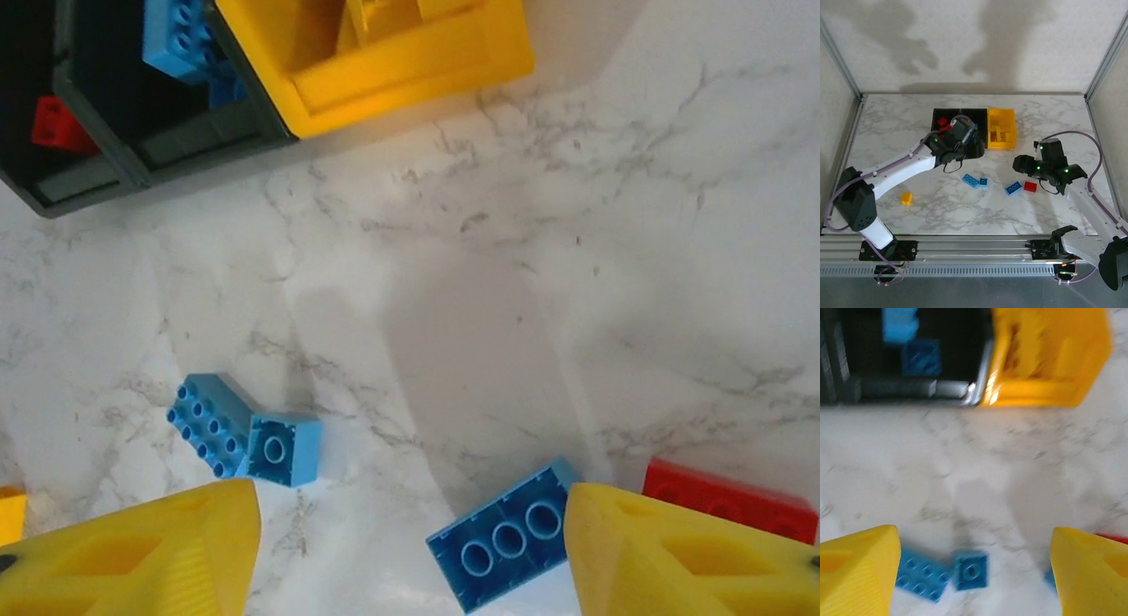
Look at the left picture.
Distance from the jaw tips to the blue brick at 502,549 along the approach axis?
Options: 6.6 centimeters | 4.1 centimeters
6.6 centimeters
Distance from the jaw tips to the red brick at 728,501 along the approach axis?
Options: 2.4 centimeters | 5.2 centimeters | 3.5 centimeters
5.2 centimeters
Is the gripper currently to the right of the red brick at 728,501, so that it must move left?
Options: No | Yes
No
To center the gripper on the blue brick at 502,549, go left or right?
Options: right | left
right
